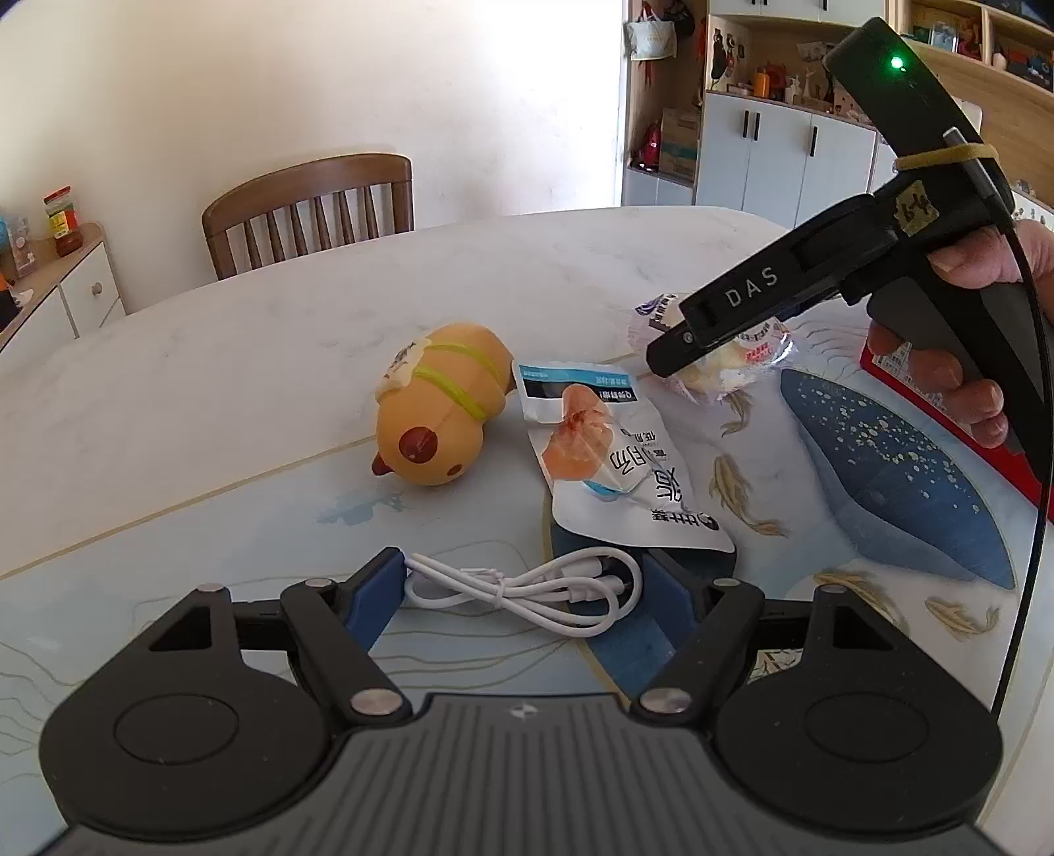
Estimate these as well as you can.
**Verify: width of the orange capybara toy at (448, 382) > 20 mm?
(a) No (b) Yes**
(b)

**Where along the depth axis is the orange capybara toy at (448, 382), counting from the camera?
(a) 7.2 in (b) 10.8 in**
(a)

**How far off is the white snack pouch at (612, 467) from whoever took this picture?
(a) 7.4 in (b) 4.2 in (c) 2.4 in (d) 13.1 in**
(a)

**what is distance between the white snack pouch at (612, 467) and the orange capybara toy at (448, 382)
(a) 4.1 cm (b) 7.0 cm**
(b)

